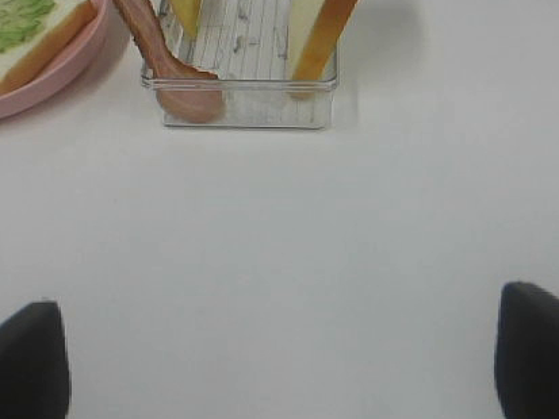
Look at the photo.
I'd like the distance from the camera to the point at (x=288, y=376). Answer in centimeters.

36.9

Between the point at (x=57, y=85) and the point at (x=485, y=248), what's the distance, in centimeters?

31.7

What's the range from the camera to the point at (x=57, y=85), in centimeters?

48.8

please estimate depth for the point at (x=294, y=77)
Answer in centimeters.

47.1

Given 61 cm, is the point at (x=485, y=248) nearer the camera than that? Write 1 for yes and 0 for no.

1

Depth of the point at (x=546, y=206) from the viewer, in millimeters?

431

